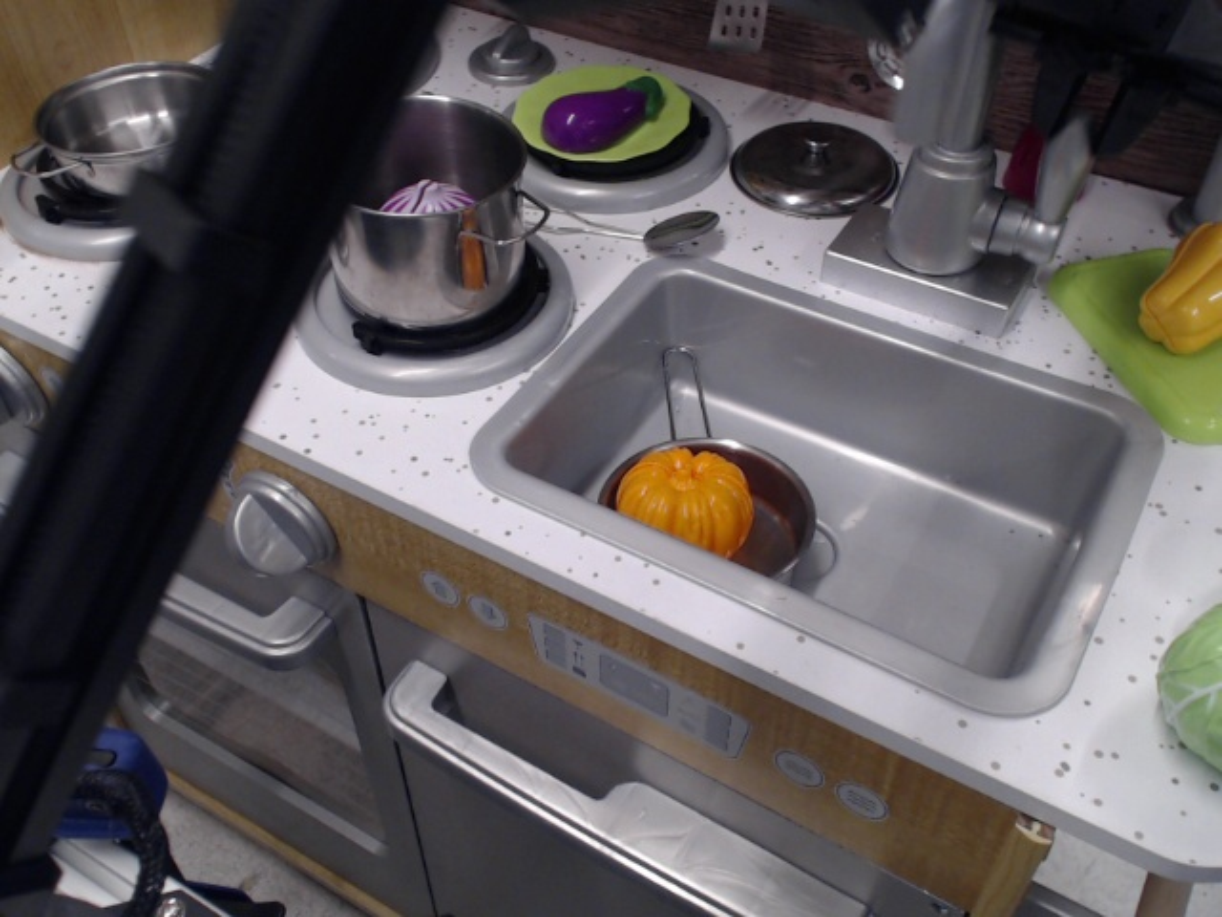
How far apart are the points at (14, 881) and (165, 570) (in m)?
0.059
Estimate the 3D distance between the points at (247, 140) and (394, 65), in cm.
2.3
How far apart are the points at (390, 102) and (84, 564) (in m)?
0.081
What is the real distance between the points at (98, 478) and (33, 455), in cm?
1.7
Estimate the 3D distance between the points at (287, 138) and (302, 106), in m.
0.005
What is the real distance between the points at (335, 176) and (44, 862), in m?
0.124
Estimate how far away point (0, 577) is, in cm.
17.8
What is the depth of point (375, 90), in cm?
16.5
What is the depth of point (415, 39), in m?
0.165
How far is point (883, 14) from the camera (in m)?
0.174
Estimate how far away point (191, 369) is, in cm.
16.6
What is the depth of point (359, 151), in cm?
16.8
